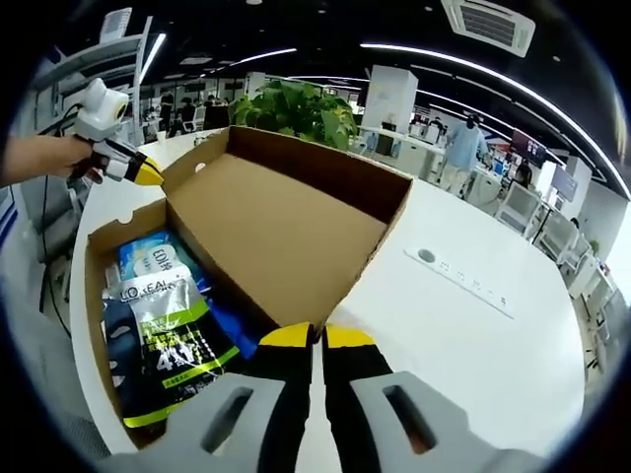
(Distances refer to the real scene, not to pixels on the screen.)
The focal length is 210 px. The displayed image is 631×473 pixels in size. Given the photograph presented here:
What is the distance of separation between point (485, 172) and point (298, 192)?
3.041 m

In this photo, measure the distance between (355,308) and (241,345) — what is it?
162mm

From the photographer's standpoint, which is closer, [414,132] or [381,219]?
[381,219]

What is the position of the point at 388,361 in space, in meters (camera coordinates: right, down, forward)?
(0.085, 0.151, 0.200)

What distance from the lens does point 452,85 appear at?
350.9cm

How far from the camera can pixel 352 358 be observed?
2.85 inches

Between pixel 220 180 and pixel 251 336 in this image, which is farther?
pixel 220 180

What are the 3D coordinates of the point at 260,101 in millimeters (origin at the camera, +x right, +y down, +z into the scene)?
(-145, -339, 447)

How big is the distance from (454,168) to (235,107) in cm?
250.2

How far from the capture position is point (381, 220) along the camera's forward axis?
20.1 cm

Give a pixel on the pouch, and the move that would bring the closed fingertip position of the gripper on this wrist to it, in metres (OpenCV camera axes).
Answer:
(168, 340), offset (-0.135, 0.035, -0.005)

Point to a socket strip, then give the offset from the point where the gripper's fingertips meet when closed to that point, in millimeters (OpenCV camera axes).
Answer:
(462, 277), offset (281, 34, 207)

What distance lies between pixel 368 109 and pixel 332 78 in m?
1.750

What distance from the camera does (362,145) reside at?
4.198 meters

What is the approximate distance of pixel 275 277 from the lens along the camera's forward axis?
173 millimetres

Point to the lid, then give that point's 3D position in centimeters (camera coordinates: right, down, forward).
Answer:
(276,236), at (-3.9, 0.4, 20.2)

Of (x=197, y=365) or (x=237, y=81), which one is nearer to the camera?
(x=197, y=365)

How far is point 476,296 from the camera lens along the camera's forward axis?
29.4cm

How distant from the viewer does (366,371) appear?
2.45 inches

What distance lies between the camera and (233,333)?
154 millimetres

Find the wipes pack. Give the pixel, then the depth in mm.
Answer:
(158, 261), 216 mm
